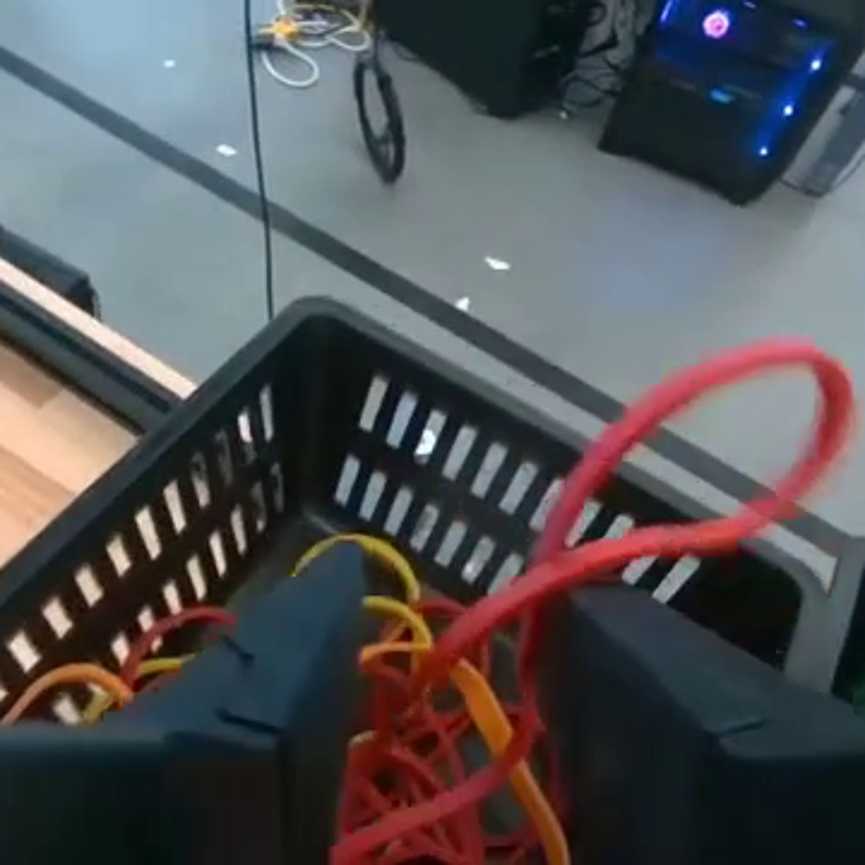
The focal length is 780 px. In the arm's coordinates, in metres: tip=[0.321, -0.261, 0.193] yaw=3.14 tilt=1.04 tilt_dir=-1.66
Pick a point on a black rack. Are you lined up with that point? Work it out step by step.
Black rack: at (142, 565)
Going straight down, the gripper lands at: (334, 855)
Offset right in the picture ≈ -0.050 m
Offset up in the picture ≈ 0.015 m
Picture right, in the arm's axes = (cos(yaw), sin(yaw)) = (cos(3.14), sin(3.14)) = (-1.000, 0.002)
Picture up, in the arm's axes = (-sin(yaw), cos(yaw)) = (-0.002, -1.000)
Move = offset right × picture right + offset up × picture up = -0.050 × (-1.000, 0.002) + 0.015 × (-0.002, -1.000) = (0.050, -0.015) m
Goal = tip + move = (0.321, -0.261) + (0.050, -0.015) = (0.371, -0.276) m
Distance to move = √(0.050² + (-0.015)²) = 0.052 m
Lined up (within 0.02 m)? 0.052 ≥ 0.02, so no
